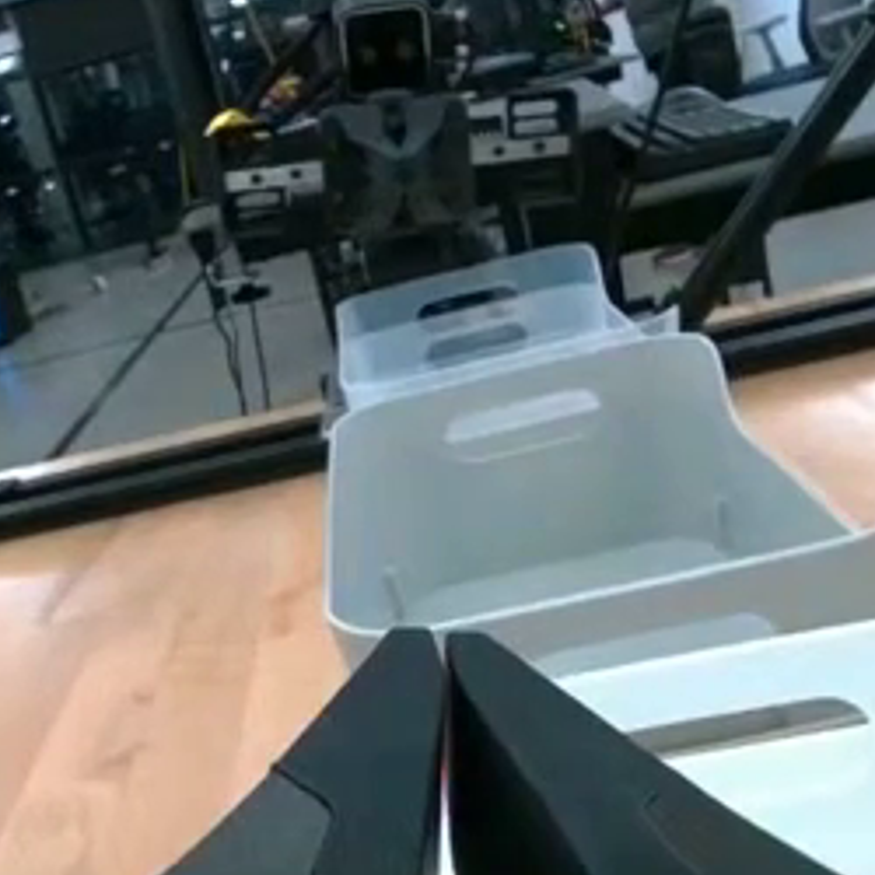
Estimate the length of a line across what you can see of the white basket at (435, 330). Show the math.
Actual size ≈ 14.5 cm
Edge pixels: (340, 356), (604, 288)
Apparent size = √((604 − 340)² + (356 − 288)²) = 273 px
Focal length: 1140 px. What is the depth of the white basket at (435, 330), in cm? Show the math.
Distance = focal length × actual size ÷ apparent size = 1140 × 14.5 ÷ 273 = 60.5 cm
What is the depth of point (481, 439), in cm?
42.7
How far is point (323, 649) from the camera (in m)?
0.524
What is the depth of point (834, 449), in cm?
59.4
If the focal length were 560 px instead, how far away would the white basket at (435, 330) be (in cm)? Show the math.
Distance = focal length × actual size ÷ apparent size = 560 × 14.5 ÷ 273 = 29.7 cm
